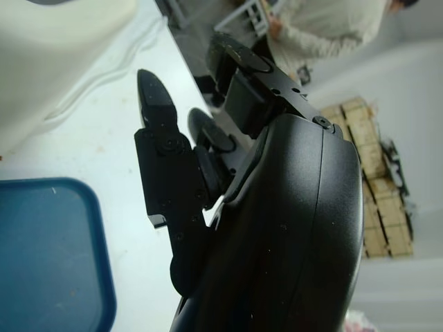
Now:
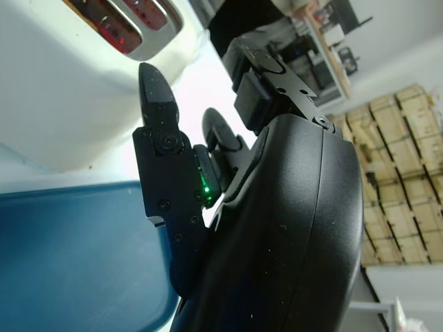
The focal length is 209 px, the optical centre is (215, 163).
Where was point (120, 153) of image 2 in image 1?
[43, 143]
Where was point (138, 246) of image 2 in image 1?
[62, 258]
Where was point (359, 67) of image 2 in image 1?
[312, 78]
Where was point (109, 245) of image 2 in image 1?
[21, 259]
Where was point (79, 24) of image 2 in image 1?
out of view
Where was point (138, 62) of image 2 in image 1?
[37, 7]
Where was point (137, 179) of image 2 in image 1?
[66, 176]
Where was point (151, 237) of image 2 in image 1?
[82, 248]
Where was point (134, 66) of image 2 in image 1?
[30, 10]
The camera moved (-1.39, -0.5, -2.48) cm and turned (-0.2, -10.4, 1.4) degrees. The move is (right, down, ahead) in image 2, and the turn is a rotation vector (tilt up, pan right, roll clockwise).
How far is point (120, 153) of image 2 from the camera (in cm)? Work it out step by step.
In image 1: (43, 143)
Lens distortion: small
Corrected for the turn = (43, 143) rotated by (0.2, 10.4, -1.4) degrees = (98, 148)
Parallax in x = 98 - 120 = -22 px
Pixels from centre = 98 - 215 = -117 px
Depth = (focal length × move right - pixels from centre × move ahead) / parallax = (209 × (-1.39) - (-117) × (-2.48)) / (-22) = (-290.51 - 290.16) / (-22) = -580.67 / (-22) = 26.4 cm
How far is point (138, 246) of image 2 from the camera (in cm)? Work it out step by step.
In image 1: (62, 258)
Lens distortion: small
Corrected for the turn = (62, 258) rotated by (0.2, 10.4, -1.4) degrees = (116, 250)
Parallax in x = 116 - 138 = -22 px
Pixels from centre = 116 - 215 = -99 px
Depth = (focal length × move right - pixels from centre × move ahead) / parallax = (209 × (-1.39) - (-99) × (-2.48)) / (-22) = (-290.51 - 245.52) / (-22) = -536.03 / (-22) = 24.4 cm
